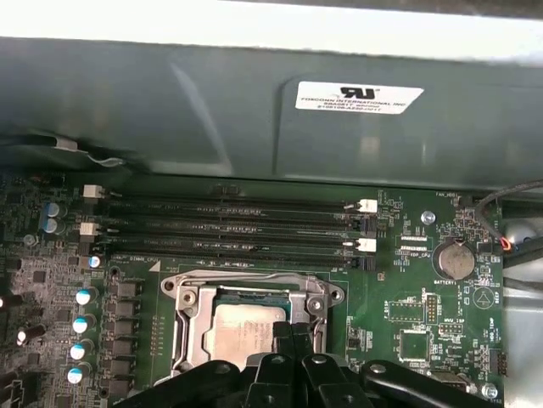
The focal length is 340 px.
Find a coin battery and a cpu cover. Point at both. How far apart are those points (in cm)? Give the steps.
Coin battery: pixel (456, 259), depth ≈ 18.6 cm
Cpu cover: pixel (298, 303), depth ≈ 18.2 cm
Difference in the image plane ≈ 9.1 cm
Depth difference = 18.6 - 18.2 = 0.4 cm
Straight-line distance = √(difference in the image plane² + depth difference²) = √(9.1² + 0.4²) = 9.1 cm
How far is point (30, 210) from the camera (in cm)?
19.4
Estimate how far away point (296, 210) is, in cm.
19.3
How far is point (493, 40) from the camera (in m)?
0.047
